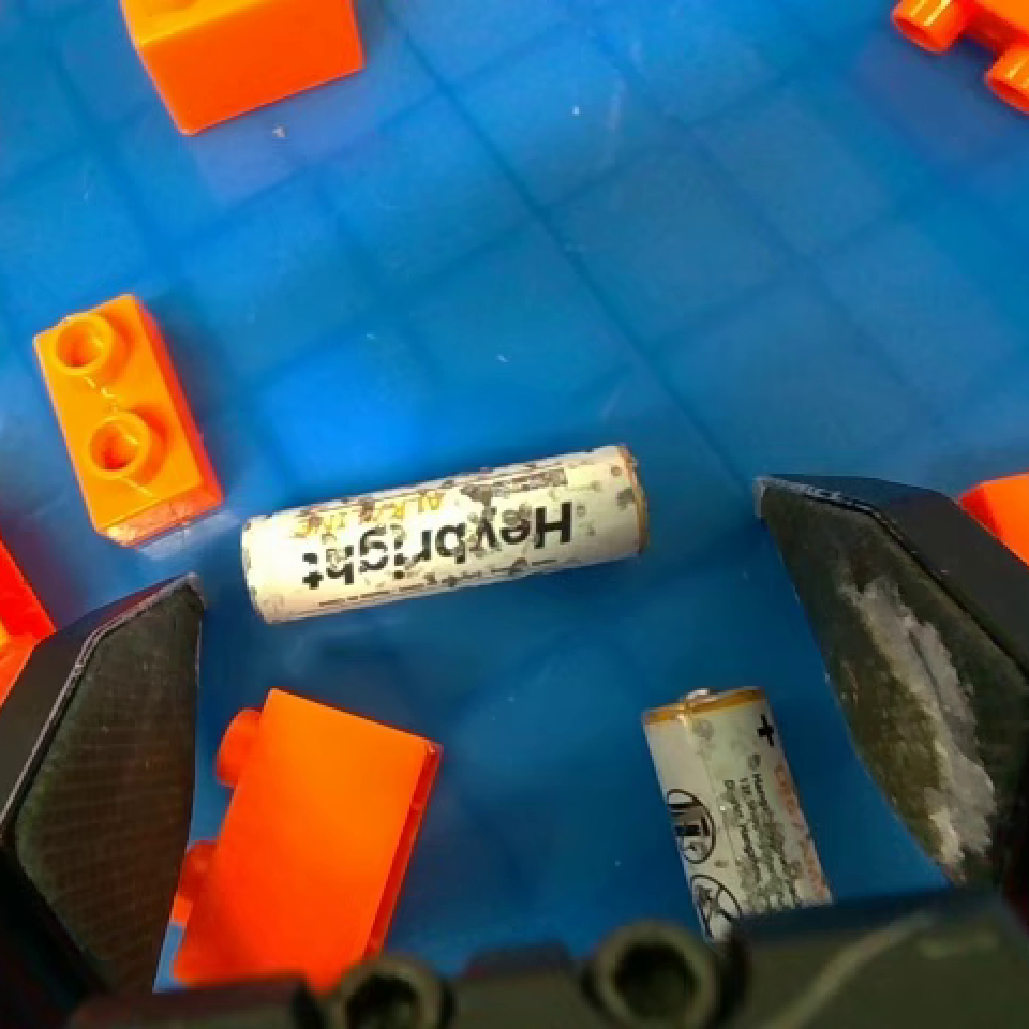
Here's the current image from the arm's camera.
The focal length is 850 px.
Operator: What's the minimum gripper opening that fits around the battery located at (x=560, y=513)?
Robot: 0.013 m.
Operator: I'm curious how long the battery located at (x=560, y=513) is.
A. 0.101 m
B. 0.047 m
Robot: B
